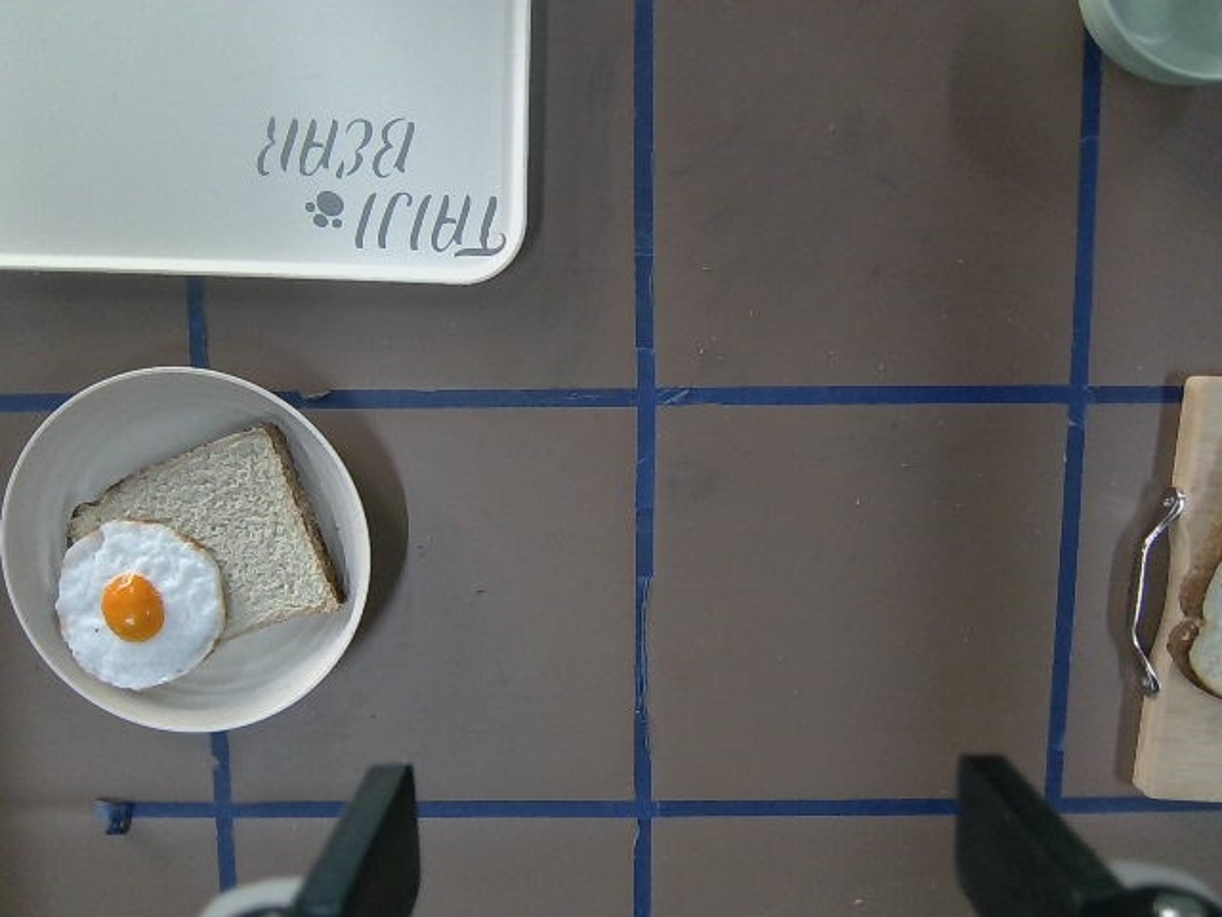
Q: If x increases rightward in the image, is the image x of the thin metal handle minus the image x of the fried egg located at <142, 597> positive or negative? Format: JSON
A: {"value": "positive"}
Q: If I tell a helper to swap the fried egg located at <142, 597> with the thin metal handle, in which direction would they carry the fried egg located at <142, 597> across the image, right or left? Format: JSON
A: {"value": "right"}
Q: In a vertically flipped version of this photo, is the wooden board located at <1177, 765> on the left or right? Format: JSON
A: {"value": "right"}
